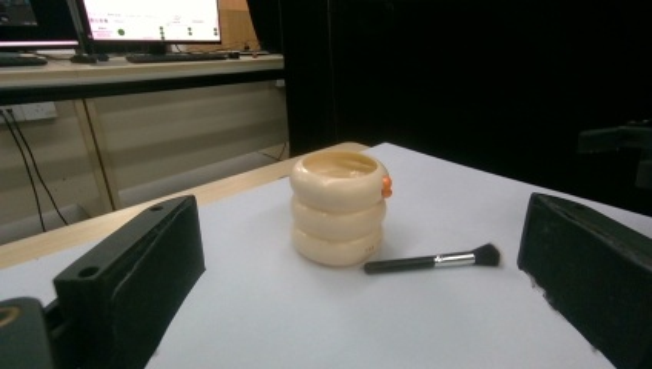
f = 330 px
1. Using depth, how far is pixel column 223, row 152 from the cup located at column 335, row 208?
approximately 152.8 centimetres
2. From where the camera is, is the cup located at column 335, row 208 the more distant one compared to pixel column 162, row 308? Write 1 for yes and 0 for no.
1
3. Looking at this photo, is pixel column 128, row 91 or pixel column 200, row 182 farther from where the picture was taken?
pixel column 200, row 182
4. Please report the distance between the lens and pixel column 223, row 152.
approximately 173.2 centimetres
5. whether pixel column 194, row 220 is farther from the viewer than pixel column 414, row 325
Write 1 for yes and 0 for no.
0
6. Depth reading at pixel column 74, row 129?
approximately 122.6 centimetres
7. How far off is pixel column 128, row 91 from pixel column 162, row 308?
approximately 111.7 centimetres
